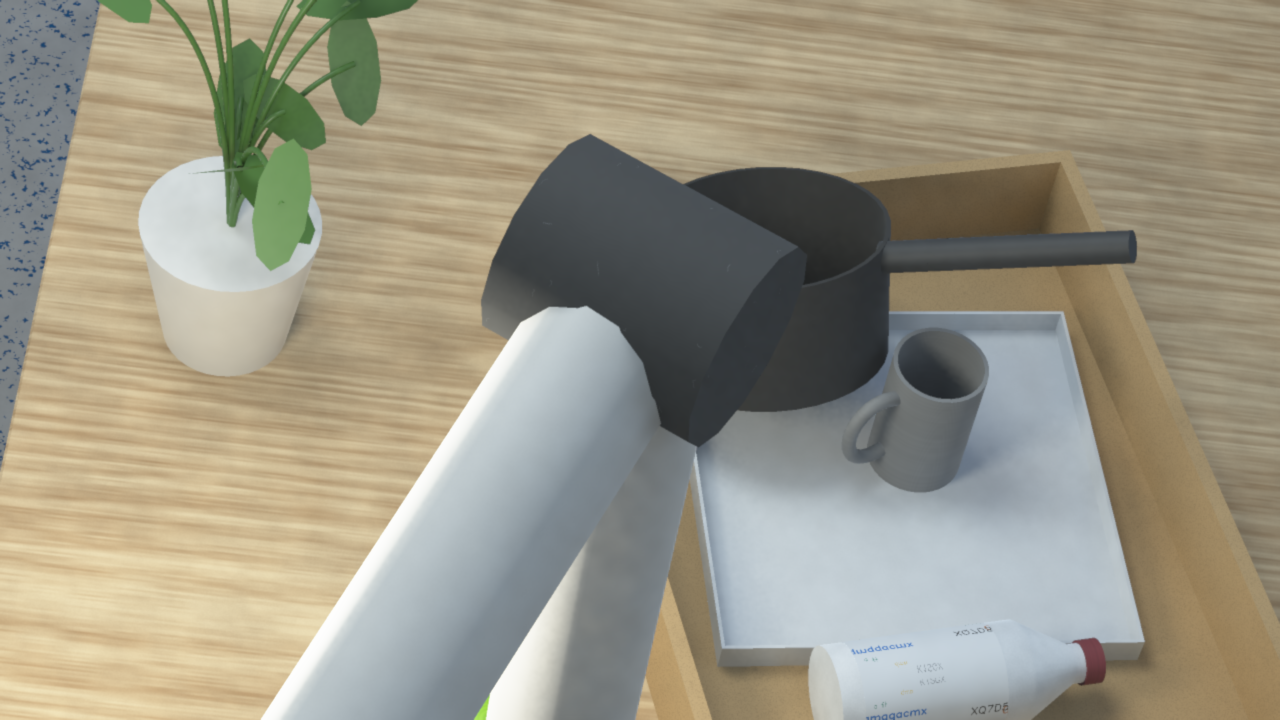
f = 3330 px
- the bottle seen at <950, 674> z-depth: 2.12 meters
- depth to the tray seen at <914, 554>: 2.25 meters
- lens-to-mug seen at <922, 411> distance: 2.22 meters
